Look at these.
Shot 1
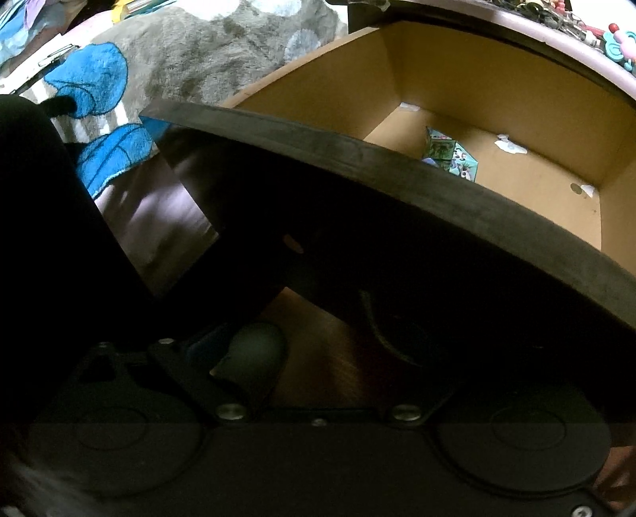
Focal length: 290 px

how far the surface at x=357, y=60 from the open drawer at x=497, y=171 21.3 centimeters
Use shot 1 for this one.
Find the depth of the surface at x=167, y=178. 27.6 centimeters
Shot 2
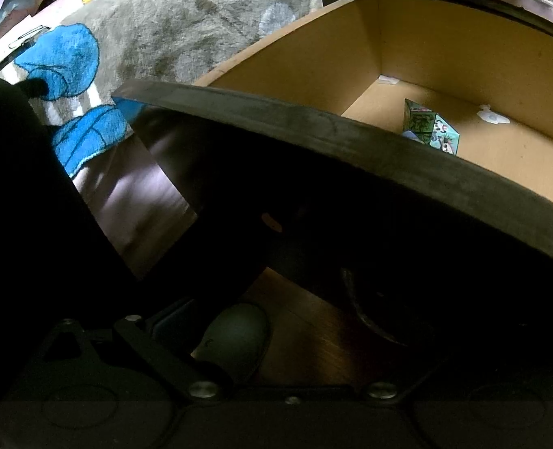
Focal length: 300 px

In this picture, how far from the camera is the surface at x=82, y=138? 23.5 centimeters
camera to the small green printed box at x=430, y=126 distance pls 25.1 centimeters
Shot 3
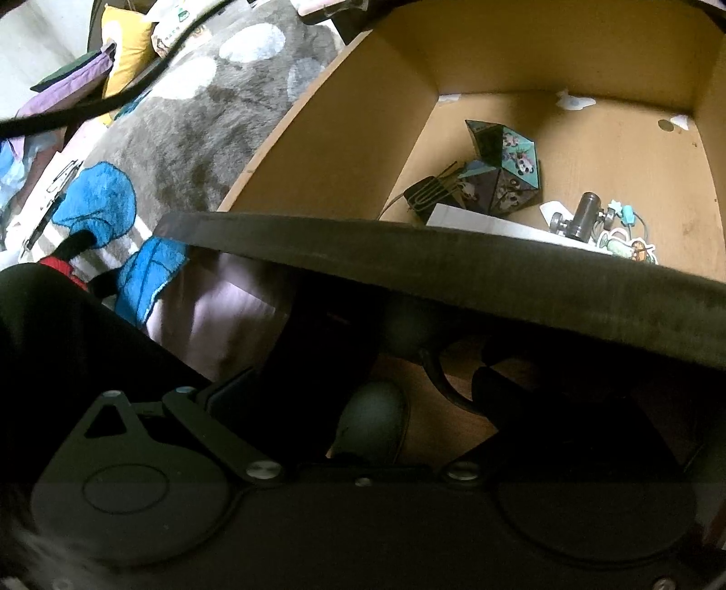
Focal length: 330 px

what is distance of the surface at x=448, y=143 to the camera 34.2 centimeters
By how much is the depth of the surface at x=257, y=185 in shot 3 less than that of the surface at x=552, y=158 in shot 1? 7.9 centimeters
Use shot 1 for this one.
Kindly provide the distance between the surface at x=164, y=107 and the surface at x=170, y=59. 13.8 centimeters
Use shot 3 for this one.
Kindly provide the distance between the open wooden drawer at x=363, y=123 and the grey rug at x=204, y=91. 17.1 centimeters
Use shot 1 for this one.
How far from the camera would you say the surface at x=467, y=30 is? 23.9 centimeters
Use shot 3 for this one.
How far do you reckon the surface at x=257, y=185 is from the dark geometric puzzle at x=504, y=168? 18.4 centimeters
